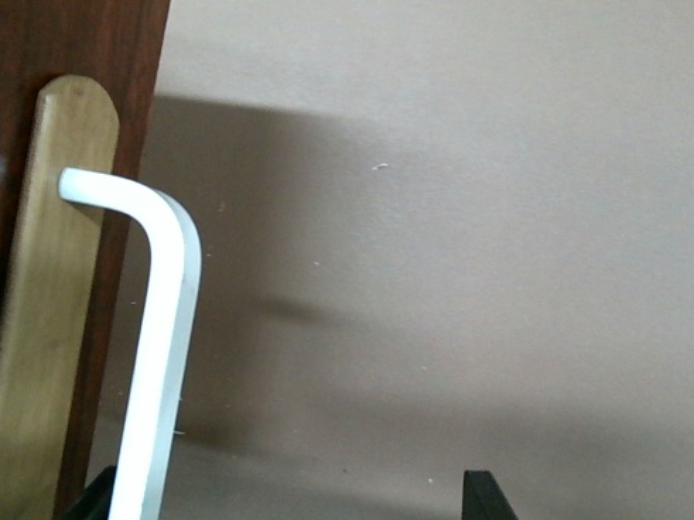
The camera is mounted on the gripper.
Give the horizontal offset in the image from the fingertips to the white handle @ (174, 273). Left by 2.2 cm.
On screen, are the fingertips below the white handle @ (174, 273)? Yes.
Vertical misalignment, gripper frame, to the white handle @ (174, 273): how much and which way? Up by 6.7 cm.
